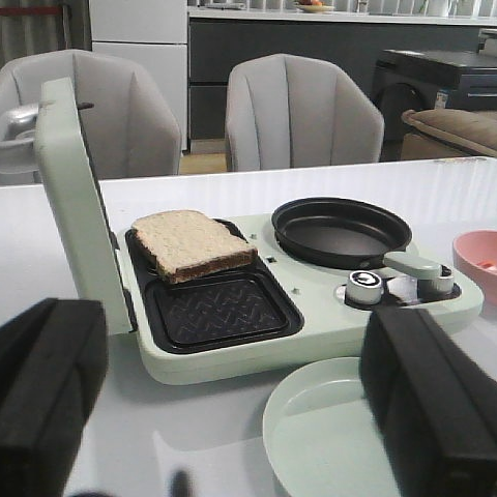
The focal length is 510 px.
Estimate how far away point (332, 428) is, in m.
0.417
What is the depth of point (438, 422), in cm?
7.6
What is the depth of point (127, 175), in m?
1.336
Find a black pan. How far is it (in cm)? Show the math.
Position in the image: (343, 233)
Endpoints: (275, 233), (411, 233)
Size in the image = 411 - 275 = 136 px
Actual size ≈ 16.6 cm
Distance from the camera = focal length * actual size / size in the image = 510 * 16.6 / 136 = 62.2 cm
